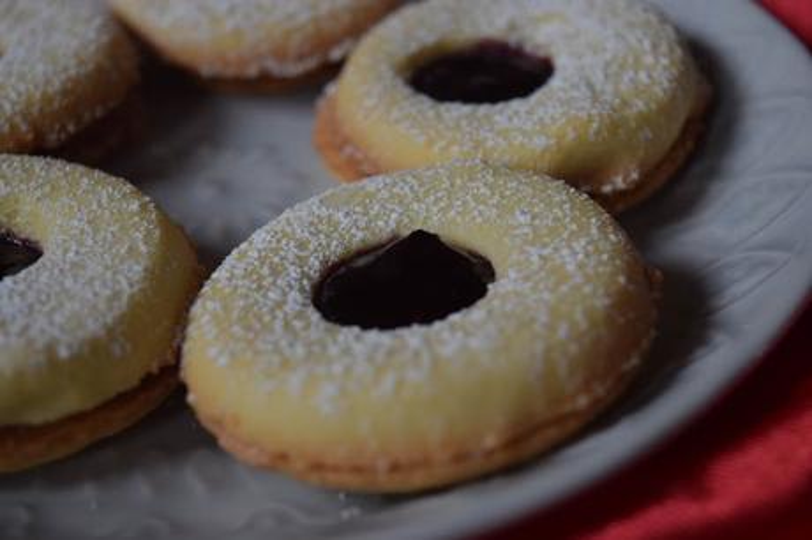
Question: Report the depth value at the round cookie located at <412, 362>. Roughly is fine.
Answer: 8 inches.

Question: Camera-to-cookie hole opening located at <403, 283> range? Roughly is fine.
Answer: 9 inches.

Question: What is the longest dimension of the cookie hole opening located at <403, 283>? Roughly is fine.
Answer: 1 inch.

